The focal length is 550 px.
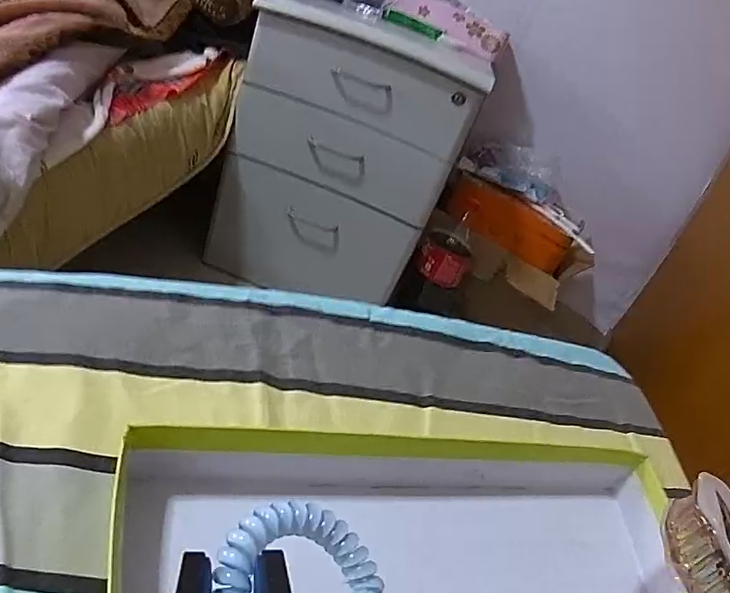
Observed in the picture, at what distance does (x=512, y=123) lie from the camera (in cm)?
128.1

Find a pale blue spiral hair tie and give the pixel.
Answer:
(345, 554)

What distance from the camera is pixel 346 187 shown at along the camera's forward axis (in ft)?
3.20

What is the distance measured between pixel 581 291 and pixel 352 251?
0.75 m

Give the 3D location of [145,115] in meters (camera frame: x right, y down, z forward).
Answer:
(-0.308, -0.288, 0.750)

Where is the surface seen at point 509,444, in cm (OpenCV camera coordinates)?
(6.9, 6.4, 24.2)

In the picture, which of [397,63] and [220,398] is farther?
[397,63]

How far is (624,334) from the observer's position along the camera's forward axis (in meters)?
1.37

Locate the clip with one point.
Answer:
[714,589]

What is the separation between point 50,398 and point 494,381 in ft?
0.81

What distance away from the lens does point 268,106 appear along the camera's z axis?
919 millimetres

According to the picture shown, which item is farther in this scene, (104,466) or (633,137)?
(633,137)

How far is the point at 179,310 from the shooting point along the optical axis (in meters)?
0.27

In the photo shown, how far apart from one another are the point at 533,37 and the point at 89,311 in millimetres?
1258

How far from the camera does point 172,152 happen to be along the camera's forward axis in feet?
2.68

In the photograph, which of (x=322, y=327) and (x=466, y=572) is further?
(x=322, y=327)

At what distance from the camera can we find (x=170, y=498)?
18.2 centimetres

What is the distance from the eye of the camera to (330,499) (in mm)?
211

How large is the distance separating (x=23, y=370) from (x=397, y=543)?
0.581 ft
